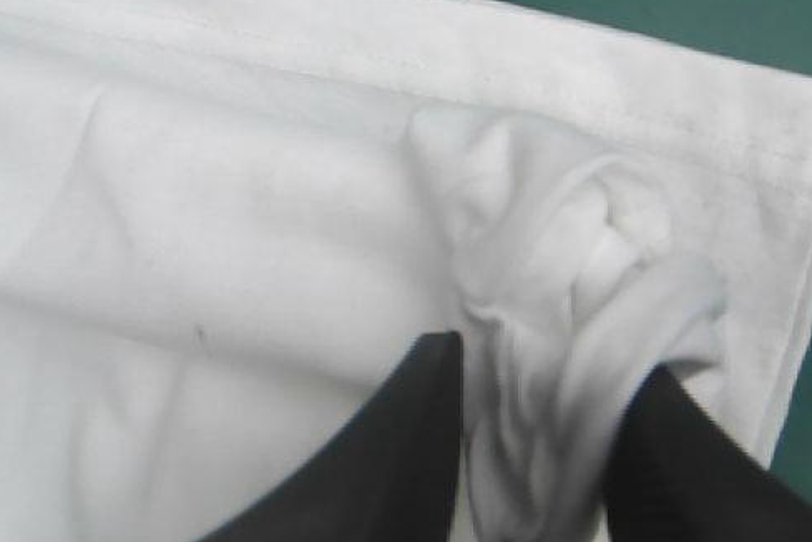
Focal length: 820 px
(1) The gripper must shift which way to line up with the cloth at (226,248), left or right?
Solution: left
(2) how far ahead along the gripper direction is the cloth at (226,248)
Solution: 0.058 m
